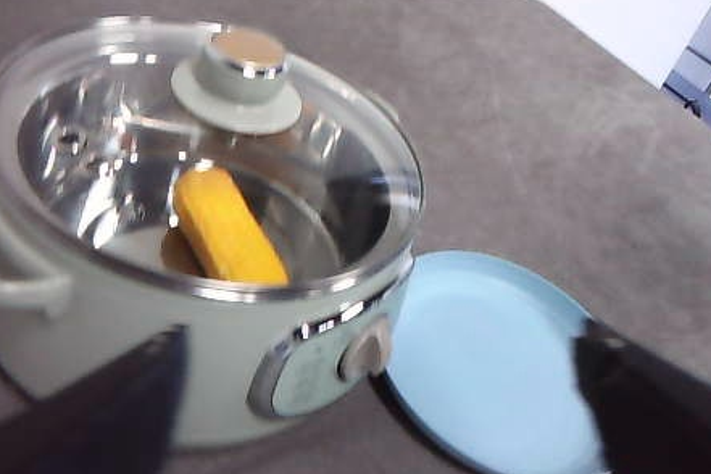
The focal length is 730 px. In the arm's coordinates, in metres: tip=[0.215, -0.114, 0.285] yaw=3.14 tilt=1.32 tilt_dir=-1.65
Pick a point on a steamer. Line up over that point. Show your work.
Steamer: pixel (178, 245)
Going straight down, the gripper lands: below the image
Gap right in the image ≈ -0.067 m
Gap up in the image ≈ 0.281 m
Image right, in the arm's axes = (cos(yaw), sin(yaw)) = (cos(3.14), sin(3.14)) = (-1.000, 0.002)
Image up, in the arm's axes = (-sin(yaw), cos(yaw)) = (-0.002, -1.000)
Move = gap right * image right + gap up * image up = -0.067 * (-1.000, 0.002) + 0.281 * (-0.002, -1.000) = (0.066, -0.281) m
Target = tip + move = (0.215, -0.114) + (0.066, -0.281) = (0.281, -0.395) m
Length of the move = sqrt(0.066^2 + (-0.281)^2) = 0.289 m
Lined up before the move (within 0.02 m)? 0.289 >= 0.02, so no
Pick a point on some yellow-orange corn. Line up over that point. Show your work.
Yellow-orange corn: pixel (232, 224)
Going straight down, the gripper lands: below the image
Gap right in the image ≈ -0.035 m
Gap up in the image ≈ 0.264 m
Image right, in the arm's axes = (cos(yaw), sin(yaw)) = (cos(3.14), sin(3.14)) = (-1.000, 0.002)
Image up, in the arm's axes = (-sin(yaw), cos(yaw)) = (-0.002, -1.000)
Move = gap right * image right + gap up * image up = -0.035 * (-1.000, 0.002) + 0.264 * (-0.002, -1.000) = (0.034, -0.264) m
Target = tip + move = (0.215, -0.114) + (0.034, -0.264) = (0.249, -0.378) m
Length of the move = sqrt(0.034^2 + (-0.264)^2) = 0.266 m
Lined up before the move (within 0.02 m)? 0.266 >= 0.02, so no
